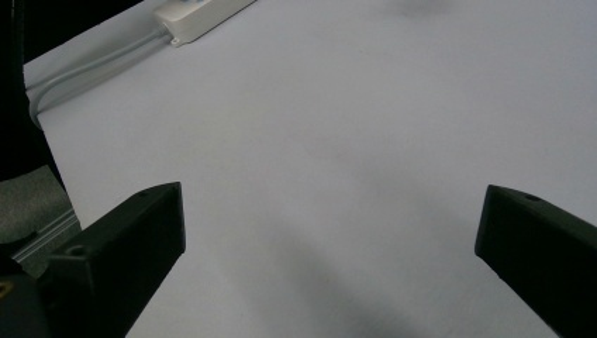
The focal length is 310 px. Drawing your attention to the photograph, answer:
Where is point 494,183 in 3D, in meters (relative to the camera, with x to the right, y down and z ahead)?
(0.105, 0.008, 0.162)

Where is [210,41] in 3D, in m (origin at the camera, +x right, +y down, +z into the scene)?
(-0.099, -0.144, 0.346)

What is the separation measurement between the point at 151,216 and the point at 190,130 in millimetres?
191

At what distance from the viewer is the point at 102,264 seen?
0.200ft

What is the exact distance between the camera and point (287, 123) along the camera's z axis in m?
0.232

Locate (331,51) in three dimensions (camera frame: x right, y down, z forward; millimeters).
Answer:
(30, -105, 273)

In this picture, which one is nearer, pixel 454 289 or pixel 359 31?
pixel 454 289

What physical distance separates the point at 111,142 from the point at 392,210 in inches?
9.74

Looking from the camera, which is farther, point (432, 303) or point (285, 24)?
point (285, 24)

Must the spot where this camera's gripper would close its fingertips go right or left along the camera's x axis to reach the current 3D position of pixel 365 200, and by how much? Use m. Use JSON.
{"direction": "right", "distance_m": 0.030}

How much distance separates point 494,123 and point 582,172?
1.93 inches

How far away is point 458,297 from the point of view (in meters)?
0.135

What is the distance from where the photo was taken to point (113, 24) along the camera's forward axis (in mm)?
452

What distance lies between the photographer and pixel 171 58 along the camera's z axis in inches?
13.55

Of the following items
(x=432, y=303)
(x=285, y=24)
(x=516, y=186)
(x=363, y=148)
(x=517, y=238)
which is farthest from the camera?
(x=285, y=24)

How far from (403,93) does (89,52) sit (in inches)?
16.51

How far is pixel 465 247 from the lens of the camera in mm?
147

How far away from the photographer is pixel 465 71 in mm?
217

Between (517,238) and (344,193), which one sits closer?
(517,238)

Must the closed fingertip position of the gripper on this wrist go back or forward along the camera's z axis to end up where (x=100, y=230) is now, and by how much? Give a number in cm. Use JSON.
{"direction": "back", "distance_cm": 4.4}

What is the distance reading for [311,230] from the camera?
17.4cm

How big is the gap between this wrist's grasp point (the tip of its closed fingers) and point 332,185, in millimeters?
77

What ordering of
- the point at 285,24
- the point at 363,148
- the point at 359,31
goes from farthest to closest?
the point at 285,24 → the point at 359,31 → the point at 363,148

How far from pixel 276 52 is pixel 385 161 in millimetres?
169

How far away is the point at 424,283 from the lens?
14.2 centimetres

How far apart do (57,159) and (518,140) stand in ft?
1.185

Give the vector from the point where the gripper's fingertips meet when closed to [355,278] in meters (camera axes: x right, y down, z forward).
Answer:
(0.020, 0.048, 0.039)
